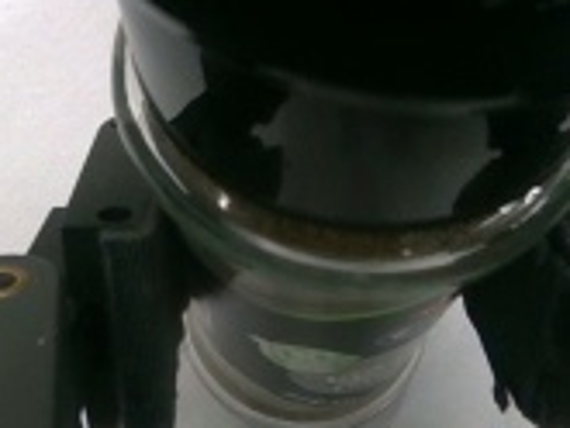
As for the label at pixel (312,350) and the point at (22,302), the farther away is the label at pixel (312,350).
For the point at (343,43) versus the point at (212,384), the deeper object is the point at (212,384).
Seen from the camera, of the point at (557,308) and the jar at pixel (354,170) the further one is the point at (557,308).
